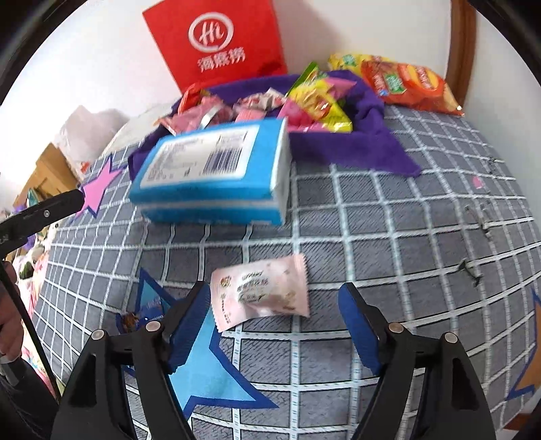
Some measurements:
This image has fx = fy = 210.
Question: I need to know if the pink packet near <260, 293> is closer than 90mm to the camera. Yes or no?
Answer: No.

Question: I need to know if pixel <314, 366> is closer than 60mm to the camera. Yes or no?
Answer: No.

Question: I need to know if pixel <284, 278> is closer than 67mm to the camera. Yes or no?
Answer: No.

